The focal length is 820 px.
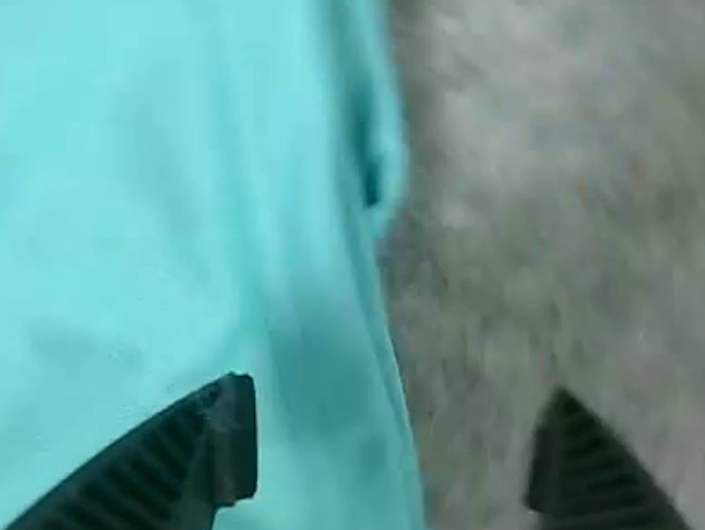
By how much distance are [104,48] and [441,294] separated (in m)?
0.089

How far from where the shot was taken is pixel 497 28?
0.583 feet

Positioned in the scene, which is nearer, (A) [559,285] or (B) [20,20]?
(B) [20,20]

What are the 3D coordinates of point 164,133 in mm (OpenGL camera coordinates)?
(-38, 27, -164)

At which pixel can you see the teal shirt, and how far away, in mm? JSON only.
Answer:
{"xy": [46, 287], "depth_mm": 164}

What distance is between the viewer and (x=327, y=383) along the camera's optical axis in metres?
0.179

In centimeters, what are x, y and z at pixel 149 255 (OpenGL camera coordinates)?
(-4.2, 0.2, -16.7)

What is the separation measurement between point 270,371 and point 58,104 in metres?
0.070

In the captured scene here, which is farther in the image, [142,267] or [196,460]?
[142,267]

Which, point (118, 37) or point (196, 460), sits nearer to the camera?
point (196, 460)

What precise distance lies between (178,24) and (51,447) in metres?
0.091

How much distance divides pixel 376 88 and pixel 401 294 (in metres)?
0.046

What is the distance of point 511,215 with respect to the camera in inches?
7.36

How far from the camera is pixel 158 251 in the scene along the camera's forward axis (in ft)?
0.551

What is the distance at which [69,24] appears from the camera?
15.7 centimetres

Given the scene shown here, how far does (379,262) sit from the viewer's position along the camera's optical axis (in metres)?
0.182

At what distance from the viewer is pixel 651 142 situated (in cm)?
19.1

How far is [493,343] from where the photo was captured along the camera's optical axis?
0.192m
